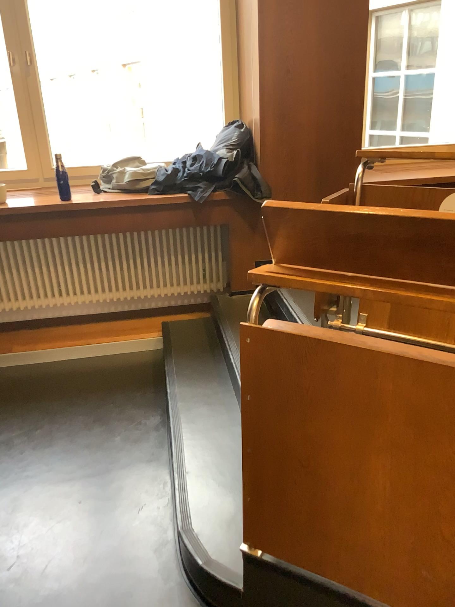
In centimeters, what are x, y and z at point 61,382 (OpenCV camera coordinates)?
(-94, 49, 289)

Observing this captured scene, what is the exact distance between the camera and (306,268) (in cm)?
115

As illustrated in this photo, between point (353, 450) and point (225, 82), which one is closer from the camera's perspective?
point (353, 450)

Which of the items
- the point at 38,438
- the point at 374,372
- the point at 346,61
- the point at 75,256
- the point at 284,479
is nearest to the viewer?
the point at 374,372

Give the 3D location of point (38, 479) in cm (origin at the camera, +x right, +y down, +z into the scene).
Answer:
(-79, 77, 213)

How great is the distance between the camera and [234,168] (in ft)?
9.75

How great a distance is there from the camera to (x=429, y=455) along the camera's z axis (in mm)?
1005

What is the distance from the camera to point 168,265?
11.3 ft

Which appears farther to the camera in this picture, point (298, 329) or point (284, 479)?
point (284, 479)

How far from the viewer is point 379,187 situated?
2498mm

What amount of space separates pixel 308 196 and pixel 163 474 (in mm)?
1699

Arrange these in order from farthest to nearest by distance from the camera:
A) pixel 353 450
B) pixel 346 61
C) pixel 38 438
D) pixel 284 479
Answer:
pixel 346 61, pixel 38 438, pixel 284 479, pixel 353 450

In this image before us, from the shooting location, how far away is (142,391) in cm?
277

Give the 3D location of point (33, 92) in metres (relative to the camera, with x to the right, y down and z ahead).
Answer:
(-1.21, -1.28, 3.18)

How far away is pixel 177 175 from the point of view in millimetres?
2924

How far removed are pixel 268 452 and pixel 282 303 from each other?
113cm

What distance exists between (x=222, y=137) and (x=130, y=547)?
2.28m

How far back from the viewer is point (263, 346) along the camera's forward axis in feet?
3.63

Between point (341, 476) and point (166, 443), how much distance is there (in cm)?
134

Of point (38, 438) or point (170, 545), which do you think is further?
point (38, 438)

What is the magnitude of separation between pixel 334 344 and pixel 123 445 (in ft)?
5.14

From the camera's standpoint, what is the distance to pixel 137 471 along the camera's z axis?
2.15 m

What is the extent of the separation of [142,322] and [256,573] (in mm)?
2179
